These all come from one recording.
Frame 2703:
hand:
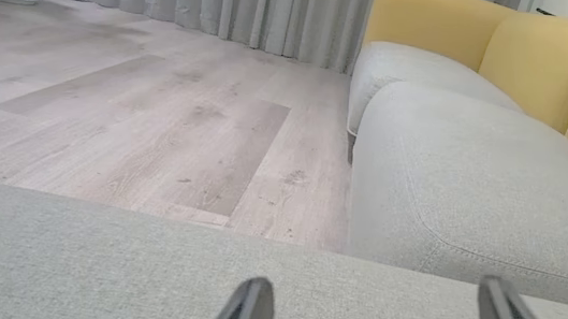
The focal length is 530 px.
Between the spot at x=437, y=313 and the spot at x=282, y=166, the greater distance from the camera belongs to the spot at x=282, y=166.
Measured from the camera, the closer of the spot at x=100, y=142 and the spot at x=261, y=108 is the spot at x=100, y=142.
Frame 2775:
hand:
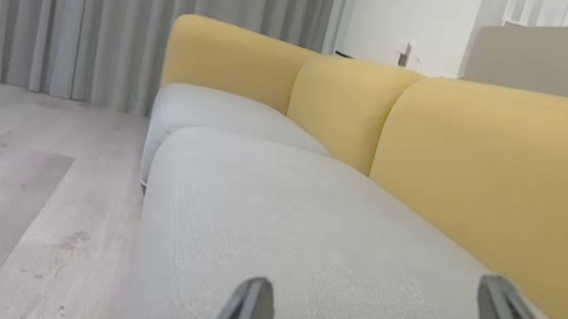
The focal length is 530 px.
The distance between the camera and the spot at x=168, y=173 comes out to 1.07 meters.
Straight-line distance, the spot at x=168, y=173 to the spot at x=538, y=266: 0.71 meters.
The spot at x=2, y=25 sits 3.36 meters from the camera.
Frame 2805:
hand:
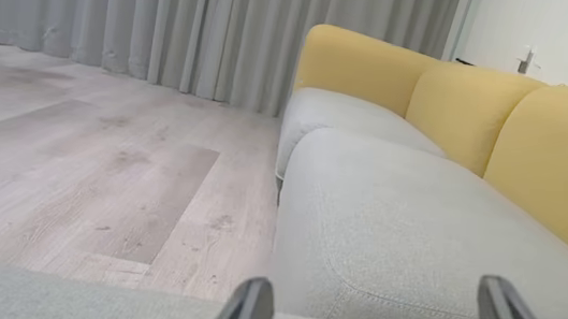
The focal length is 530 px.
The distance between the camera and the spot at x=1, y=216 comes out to 1.31 meters.
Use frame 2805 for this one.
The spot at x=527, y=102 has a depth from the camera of 1.54 meters.
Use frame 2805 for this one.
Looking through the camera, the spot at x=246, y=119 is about 3.41 meters away.
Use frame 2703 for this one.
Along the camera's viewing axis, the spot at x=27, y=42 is 2.38 meters out.
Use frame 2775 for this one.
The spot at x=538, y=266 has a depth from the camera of 0.81 meters.
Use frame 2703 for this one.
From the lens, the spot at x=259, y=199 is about 1.39 meters away.
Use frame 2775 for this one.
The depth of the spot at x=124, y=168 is 2.24 meters.
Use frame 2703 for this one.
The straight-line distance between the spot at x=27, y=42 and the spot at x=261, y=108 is 0.96 meters.
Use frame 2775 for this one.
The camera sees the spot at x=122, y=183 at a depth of 2.02 meters.
